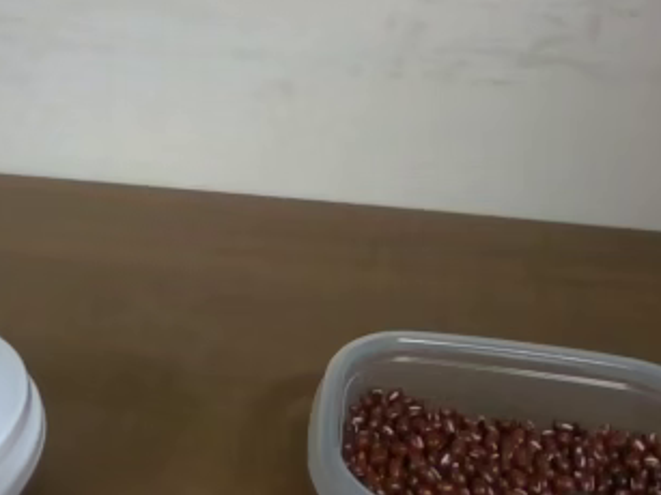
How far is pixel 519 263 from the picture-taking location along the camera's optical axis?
557 mm

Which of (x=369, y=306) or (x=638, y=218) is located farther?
(x=638, y=218)

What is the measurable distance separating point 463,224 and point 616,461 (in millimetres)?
329

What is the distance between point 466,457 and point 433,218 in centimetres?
35.0

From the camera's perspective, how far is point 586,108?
0.590 m

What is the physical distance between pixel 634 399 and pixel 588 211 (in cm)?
34.1

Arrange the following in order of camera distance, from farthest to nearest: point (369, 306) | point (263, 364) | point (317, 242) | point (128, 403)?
point (317, 242), point (369, 306), point (263, 364), point (128, 403)

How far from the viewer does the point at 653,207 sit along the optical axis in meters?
0.623

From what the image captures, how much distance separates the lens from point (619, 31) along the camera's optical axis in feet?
1.851

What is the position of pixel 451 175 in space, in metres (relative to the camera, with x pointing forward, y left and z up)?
(0.619, -0.099, 0.061)

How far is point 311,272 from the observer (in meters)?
0.518

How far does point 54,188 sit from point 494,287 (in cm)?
38.6

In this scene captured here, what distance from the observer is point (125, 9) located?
0.569 metres

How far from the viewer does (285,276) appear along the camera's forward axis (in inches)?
20.00

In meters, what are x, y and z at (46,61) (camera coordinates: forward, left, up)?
(0.590, 0.251, 0.166)

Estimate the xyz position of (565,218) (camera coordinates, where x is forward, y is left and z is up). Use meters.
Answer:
(0.631, -0.194, 0.024)

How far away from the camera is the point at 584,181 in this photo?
617mm

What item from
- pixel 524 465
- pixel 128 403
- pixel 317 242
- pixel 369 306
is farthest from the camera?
pixel 317 242

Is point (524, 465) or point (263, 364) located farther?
point (263, 364)

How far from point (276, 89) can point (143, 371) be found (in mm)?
292

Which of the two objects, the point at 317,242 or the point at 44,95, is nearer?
the point at 317,242

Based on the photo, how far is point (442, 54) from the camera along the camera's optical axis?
1.889 ft

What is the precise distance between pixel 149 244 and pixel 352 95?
0.208m
